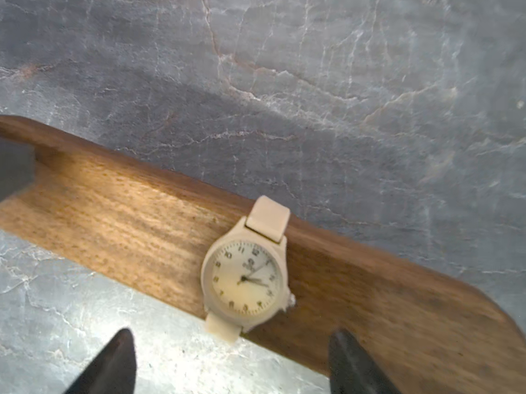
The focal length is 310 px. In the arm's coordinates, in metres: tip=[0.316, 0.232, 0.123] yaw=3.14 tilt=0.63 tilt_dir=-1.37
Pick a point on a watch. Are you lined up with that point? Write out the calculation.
Watch: at (244, 276)
Going straight down, the gripper lands at: (238, 328)
Gap right in the image ≈ 0.002 m
Gap up in the image ≈ 0.018 m
Image right, in the arm's axes = (cos(yaw), sin(yaw)) = (cos(3.14), sin(3.14)) = (-1.000, 0.002)
Image up, in the arm's axes = (-sin(yaw), cos(yaw)) = (-0.002, -1.000)
Move = gap right × image right + gap up × image up = 0.002 × (-1.000, 0.002) + 0.018 × (-0.002, -1.000) = (-0.002, -0.018) m
Goal = tip + move = (0.316, 0.232) + (-0.002, -0.018) = (0.314, 0.214) m
Length of the move = √((-0.002)² + (-0.018)²) = 0.018 m
Lined up (within 0.02 m)? 0.018 < 0.02, so yes
